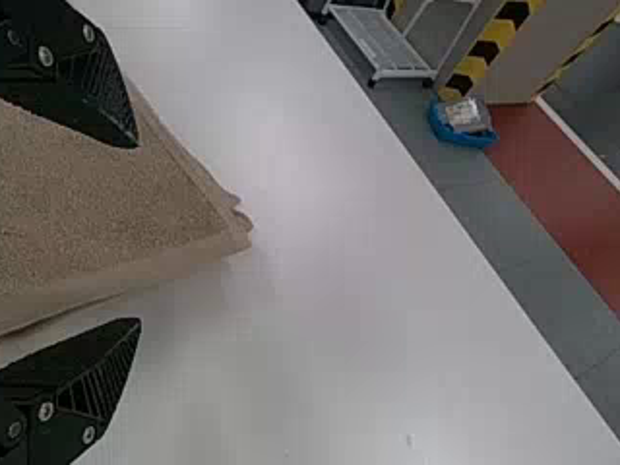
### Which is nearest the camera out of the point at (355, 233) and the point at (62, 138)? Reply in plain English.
Out of the point at (355, 233) and the point at (62, 138), closest to the camera is the point at (62, 138).

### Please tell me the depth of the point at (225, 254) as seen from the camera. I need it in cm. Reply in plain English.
The point at (225, 254) appears at a camera distance of 25.4 centimetres.

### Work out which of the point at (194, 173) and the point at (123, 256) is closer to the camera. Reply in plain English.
For the point at (194, 173) versus the point at (123, 256), closer to the camera is the point at (123, 256).

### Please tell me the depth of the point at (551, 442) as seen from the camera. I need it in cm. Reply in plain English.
The point at (551, 442) appears at a camera distance of 28.8 centimetres.

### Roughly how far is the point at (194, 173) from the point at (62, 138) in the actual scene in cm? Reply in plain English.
The distance separating the point at (194, 173) and the point at (62, 138) is roughly 8.6 centimetres.

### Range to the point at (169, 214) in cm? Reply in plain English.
The range from the camera to the point at (169, 214) is 25.9 centimetres.

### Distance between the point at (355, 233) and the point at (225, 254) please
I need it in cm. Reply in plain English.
The estimated distance from the point at (225, 254) to the point at (355, 233) is 11.9 centimetres.

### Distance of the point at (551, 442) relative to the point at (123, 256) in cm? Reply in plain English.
From the point at (123, 256) to the point at (551, 442) it is 30.2 centimetres.

